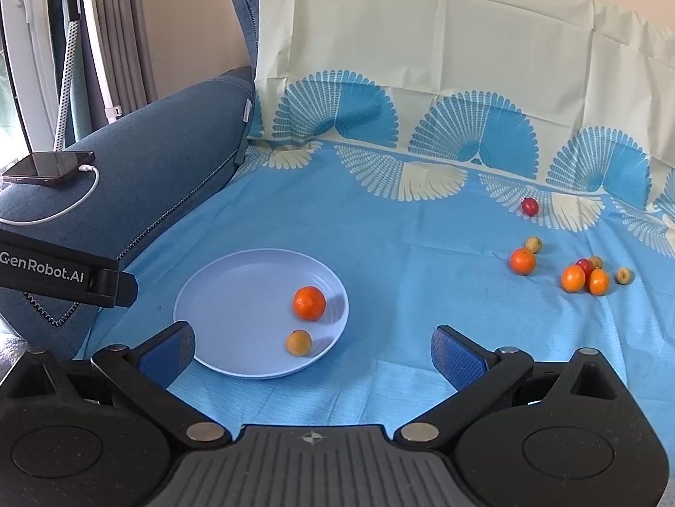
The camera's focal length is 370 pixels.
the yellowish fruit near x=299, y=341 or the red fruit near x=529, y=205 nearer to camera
The yellowish fruit

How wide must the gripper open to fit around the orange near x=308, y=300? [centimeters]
3.5cm

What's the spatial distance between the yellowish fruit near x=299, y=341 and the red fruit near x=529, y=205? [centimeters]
45.8cm

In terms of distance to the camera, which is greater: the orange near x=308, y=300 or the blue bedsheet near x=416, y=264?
The blue bedsheet

